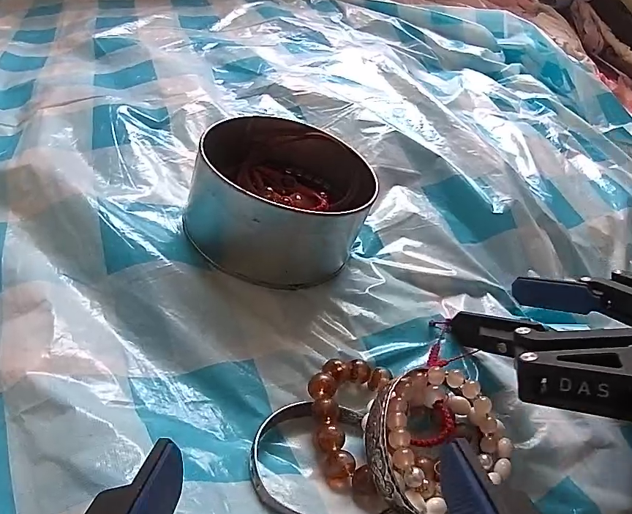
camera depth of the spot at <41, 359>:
6 inches
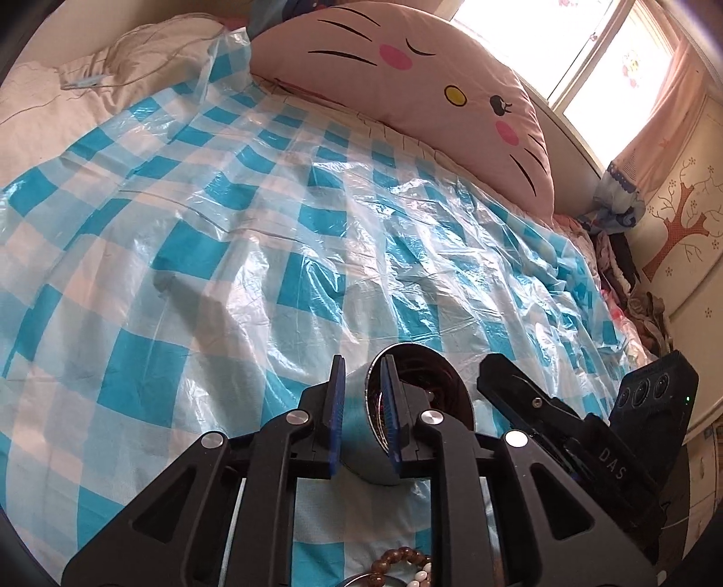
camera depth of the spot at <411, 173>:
22 inches
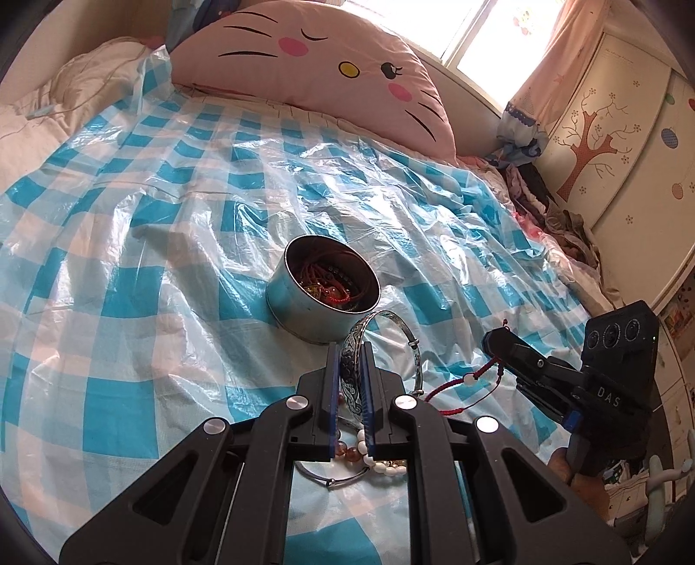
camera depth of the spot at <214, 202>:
11 inches
